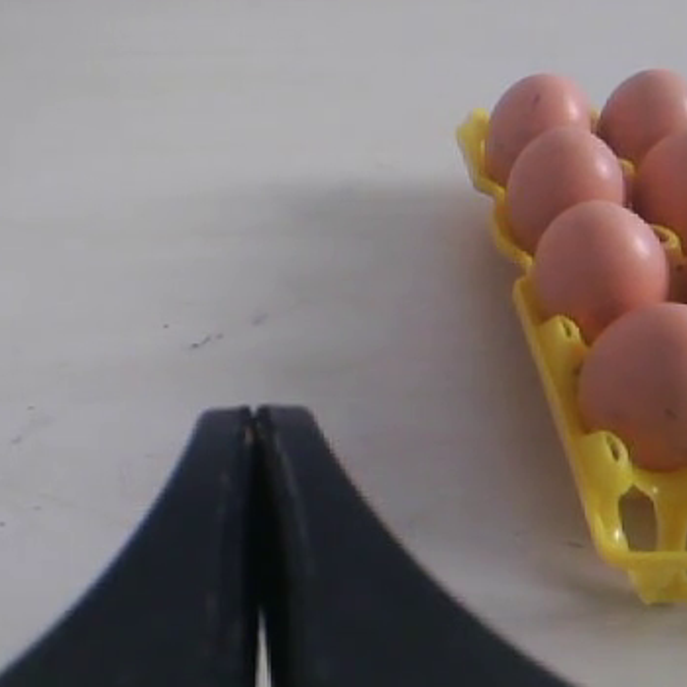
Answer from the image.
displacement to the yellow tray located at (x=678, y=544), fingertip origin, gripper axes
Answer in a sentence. Using the gripper's own axes, the move from the fingertips to the yellow tray is 12.0 cm to the right, 10.7 cm down and 12.2 cm forward.
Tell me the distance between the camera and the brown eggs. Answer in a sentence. The photo places the brown eggs at a depth of 27.1 cm.
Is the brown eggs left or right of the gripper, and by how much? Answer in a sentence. The TCP must translate sideways to align with the brown eggs, by 11.5 cm to the right.
